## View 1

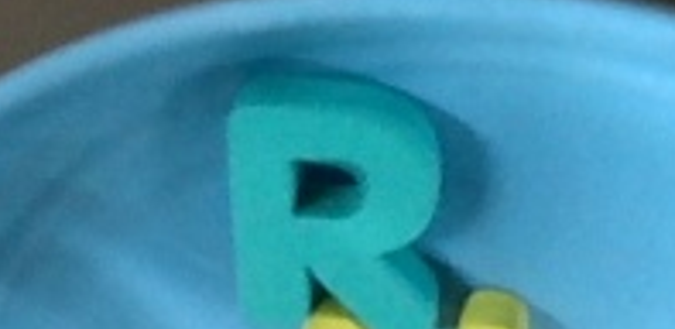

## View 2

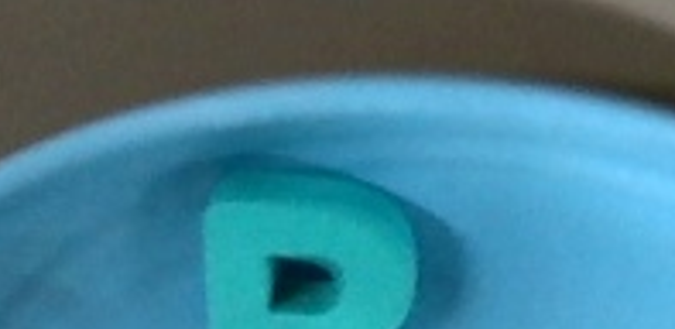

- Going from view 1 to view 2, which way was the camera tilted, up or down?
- up
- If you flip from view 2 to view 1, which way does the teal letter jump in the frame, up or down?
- up
